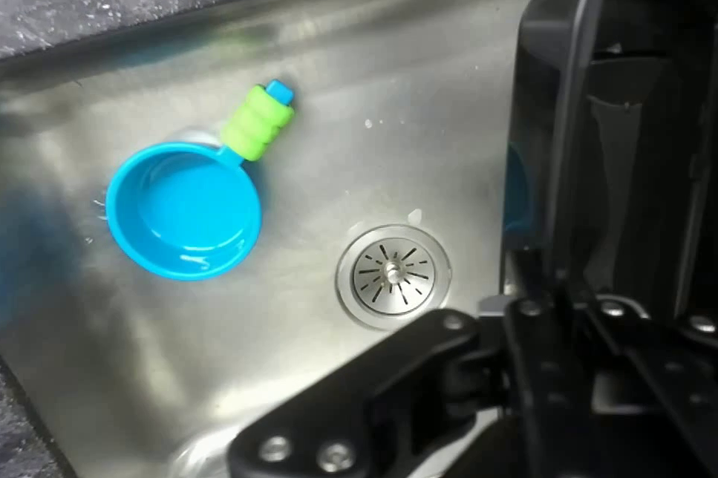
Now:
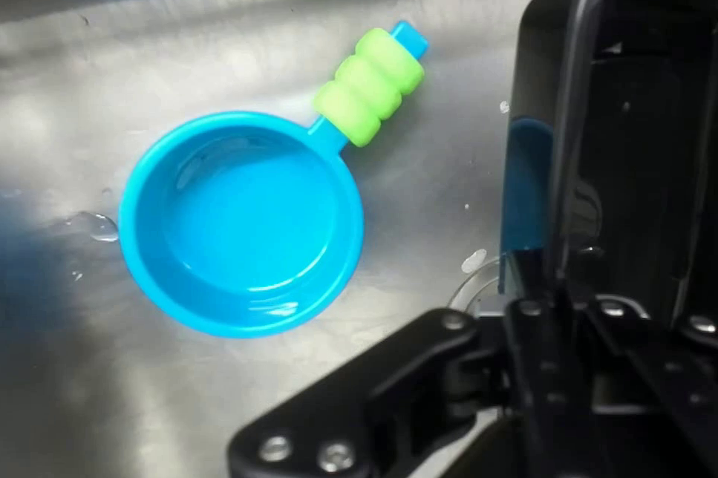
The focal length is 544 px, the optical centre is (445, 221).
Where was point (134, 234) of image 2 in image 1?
[118, 217]
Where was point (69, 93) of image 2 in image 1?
[75, 129]
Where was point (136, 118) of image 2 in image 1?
[117, 143]
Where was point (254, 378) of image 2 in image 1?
[207, 307]
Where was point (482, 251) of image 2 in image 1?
[359, 224]
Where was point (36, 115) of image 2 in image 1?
[56, 144]
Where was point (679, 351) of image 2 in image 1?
on the gripper
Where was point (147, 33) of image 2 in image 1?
[119, 90]
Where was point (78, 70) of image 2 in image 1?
[80, 115]
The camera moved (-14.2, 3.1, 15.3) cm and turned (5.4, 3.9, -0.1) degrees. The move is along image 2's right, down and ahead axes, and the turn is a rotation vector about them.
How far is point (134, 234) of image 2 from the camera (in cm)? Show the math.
Same point in image 1: (118, 217)
Lens distortion: small
Corrected for the turn = (118, 217) rotated by (-5.4, -3.9, 0.1) degrees = (64, 269)
Shift in x = 64 − 134 = -70 px
Pixels from centre = 64 − 445 = -381 px
Depth = (focal length × move right − pixels from centre × move ahead) / shift = (544 × (-14.2) − (-381) × 15.3) / (-70) = (-7724.8 − (-5829.3)) / (-70) = -1895.5 / (-70) = 27.1 cm
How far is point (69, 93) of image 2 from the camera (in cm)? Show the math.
Same point in image 1: (75, 129)
Lens distortion: small
Corrected for the turn = (75, 129) rotated by (-5.4, -3.9, 0.1) degrees = (23, 177)
Shift in y = 177 − 93 = 84 px
Pixels from centre = 177 − 221 = -44 px
Depth = (focal length × move down − pixels from centre × move ahead) / shift = (544 × 3.1 − (-44) × 15.3) / 84 = (1686.4 − (-673.2)) / 84 = 2359.6 / 84 = 28.1 cm
